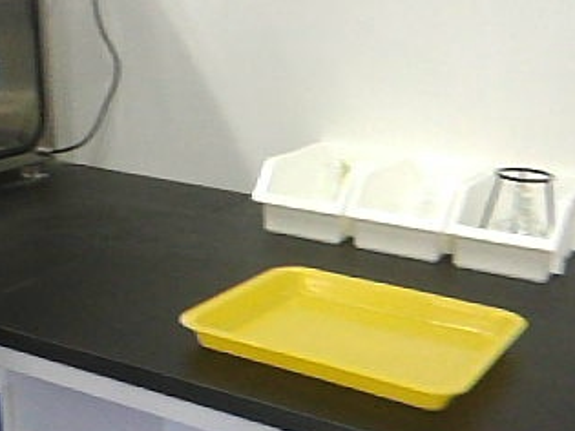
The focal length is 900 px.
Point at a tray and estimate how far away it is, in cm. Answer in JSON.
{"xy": [393, 342], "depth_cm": 106.3}
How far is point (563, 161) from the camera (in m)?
1.432
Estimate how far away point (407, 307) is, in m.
1.130
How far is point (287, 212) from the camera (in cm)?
144.4
